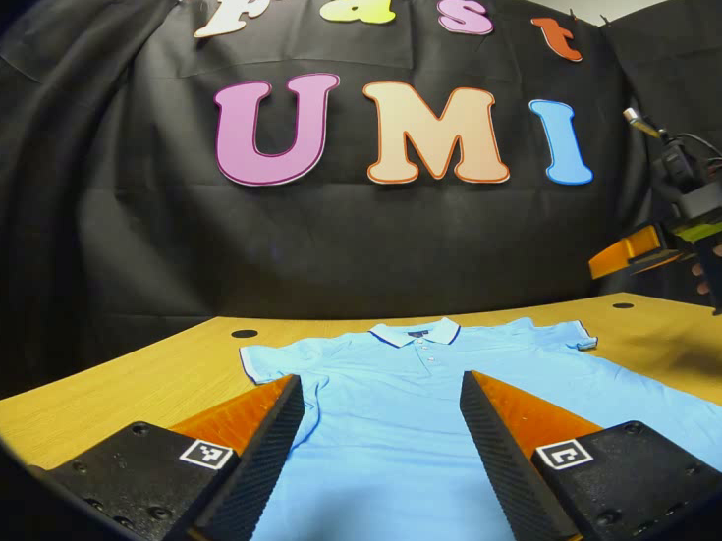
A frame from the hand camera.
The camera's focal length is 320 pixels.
I want to know how far the spot at pixel (457, 430) is from the camera. Answer in a sentence.

Seen from the camera, the spot at pixel (457, 430) lies at a depth of 22.0 cm.

Find the depth of the spot at pixel (395, 71). Answer in a sentence.

The spot at pixel (395, 71) appears at a camera distance of 62.0 cm.

Distance of the spot at pixel (354, 55) from the lens? Answer in a sentence.

The camera is separated from the spot at pixel (354, 55) by 61.7 cm.

How far away does the spot at pixel (616, 73) sit from the point where this was shot? Answer in a sentence.

From the viewpoint of this photo, the spot at pixel (616, 73) is 57.9 cm away.

